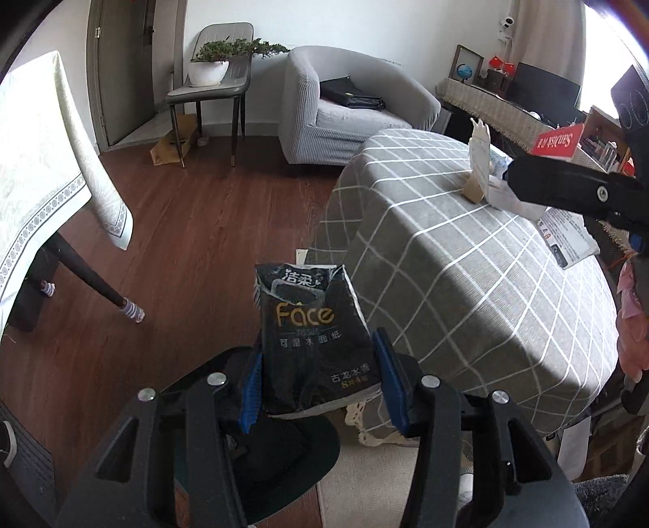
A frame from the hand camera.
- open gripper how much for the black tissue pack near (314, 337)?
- 1.9 in
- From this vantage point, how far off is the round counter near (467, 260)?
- 6.2 in
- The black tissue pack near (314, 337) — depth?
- 4.0 in
